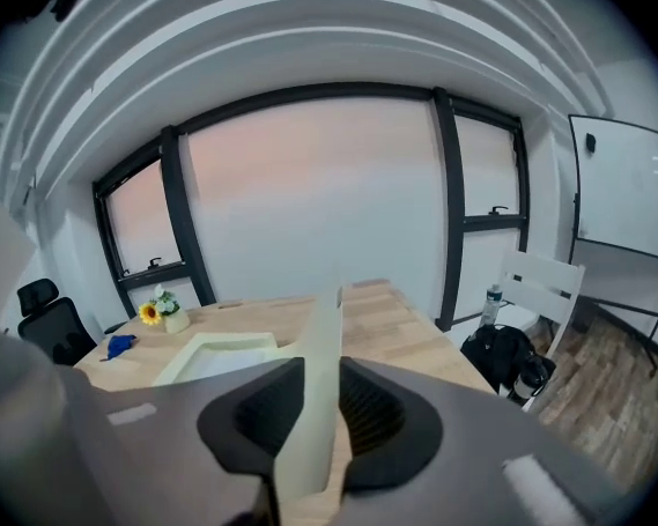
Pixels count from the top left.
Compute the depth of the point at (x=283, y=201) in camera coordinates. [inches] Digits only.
36.6

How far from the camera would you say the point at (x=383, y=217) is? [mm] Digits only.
996

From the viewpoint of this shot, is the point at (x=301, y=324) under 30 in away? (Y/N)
Y

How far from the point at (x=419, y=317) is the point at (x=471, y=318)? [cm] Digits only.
123.0

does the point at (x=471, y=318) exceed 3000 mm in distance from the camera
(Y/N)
N

